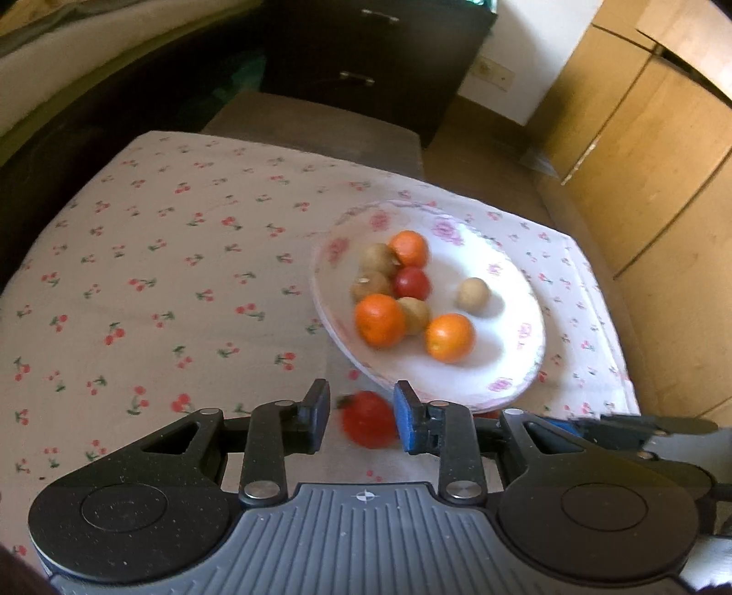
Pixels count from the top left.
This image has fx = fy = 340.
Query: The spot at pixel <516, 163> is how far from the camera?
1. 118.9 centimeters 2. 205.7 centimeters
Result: 1.
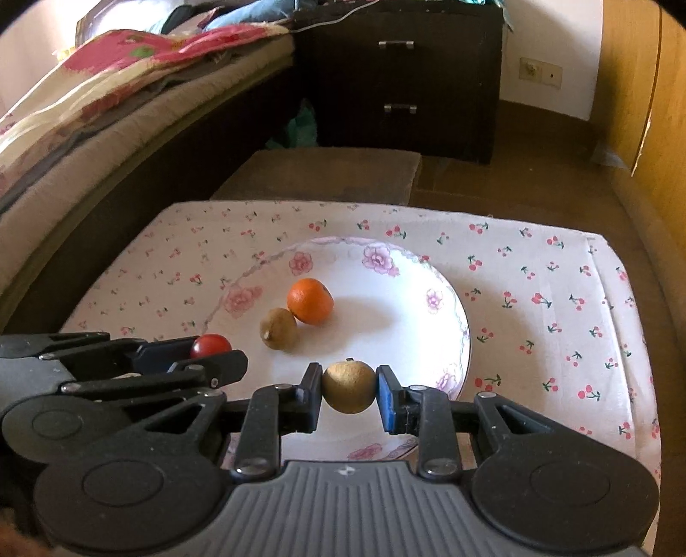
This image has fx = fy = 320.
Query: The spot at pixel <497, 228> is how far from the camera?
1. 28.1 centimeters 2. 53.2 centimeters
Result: 1.
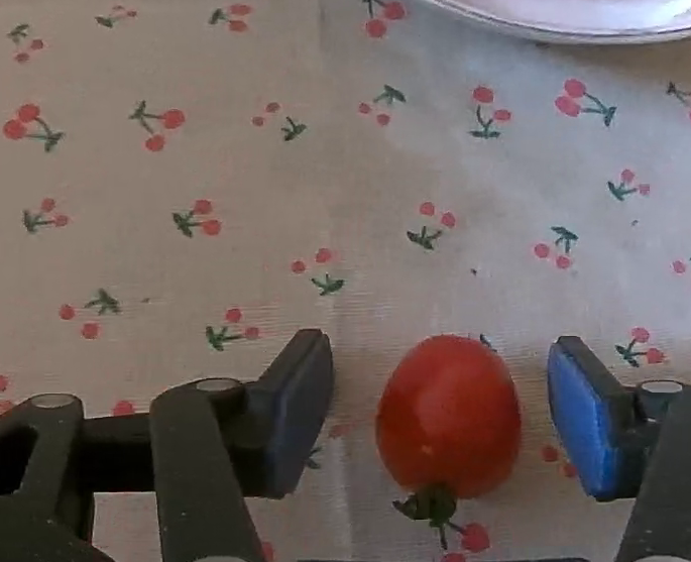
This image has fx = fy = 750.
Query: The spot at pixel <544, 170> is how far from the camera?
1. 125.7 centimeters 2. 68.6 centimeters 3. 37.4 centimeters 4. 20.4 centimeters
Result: 4.
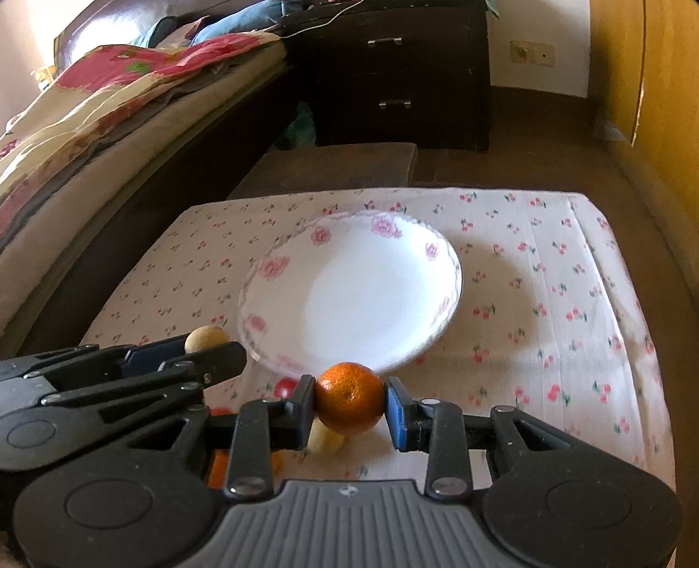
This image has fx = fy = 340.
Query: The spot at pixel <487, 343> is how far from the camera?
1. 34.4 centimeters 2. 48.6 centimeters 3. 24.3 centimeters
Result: 3.
